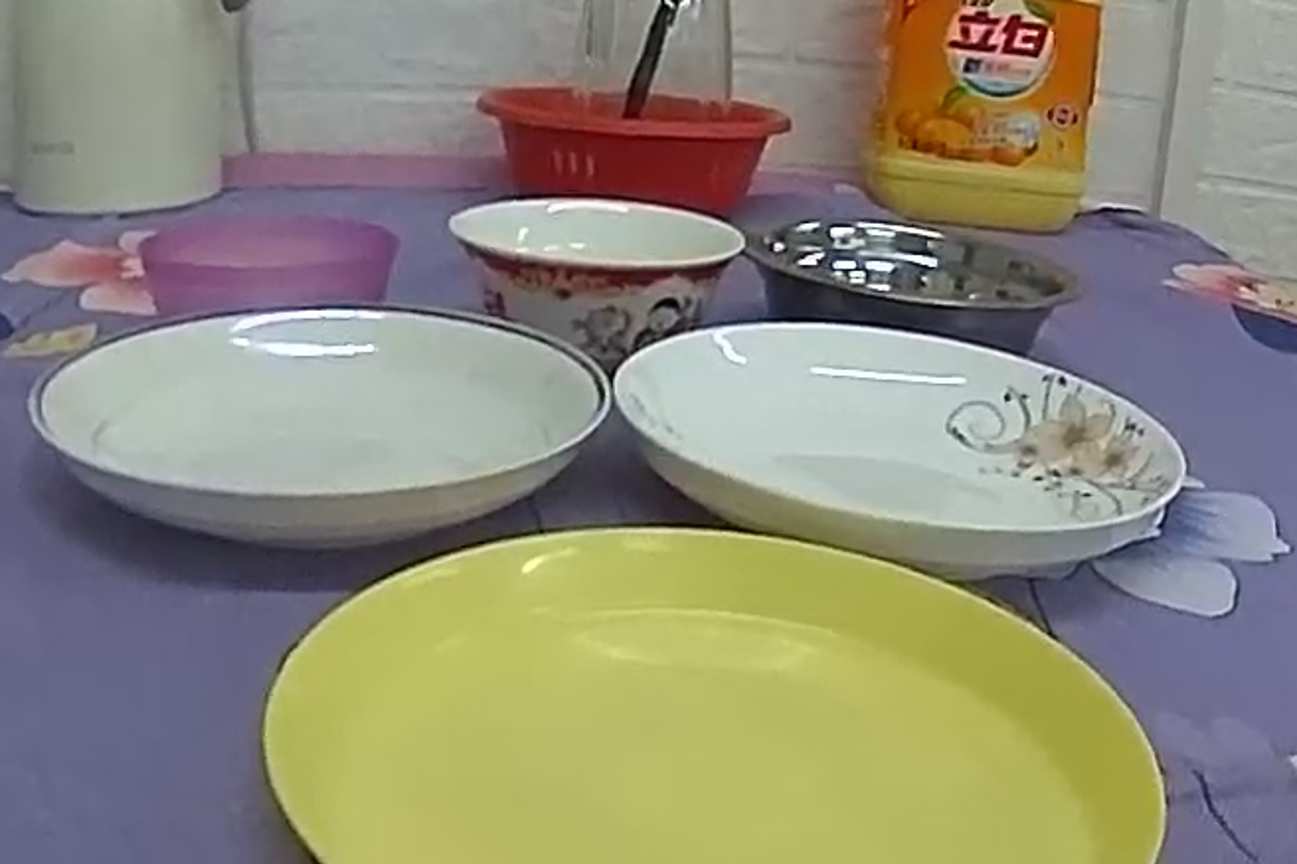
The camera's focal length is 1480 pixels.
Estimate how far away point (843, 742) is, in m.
0.32
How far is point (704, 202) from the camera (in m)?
0.81
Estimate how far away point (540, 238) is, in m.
0.59
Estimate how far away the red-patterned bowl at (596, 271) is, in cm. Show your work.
Real size ≈ 8.6 cm
Edge pixels: (471, 257), (706, 300)
Size in the image = √((706 - 471)² + (300 - 257)²) = 239 px
Distance from the camera = focal length · real size / size in the image = 1480 · 8.6 / 239 = 53.3 cm
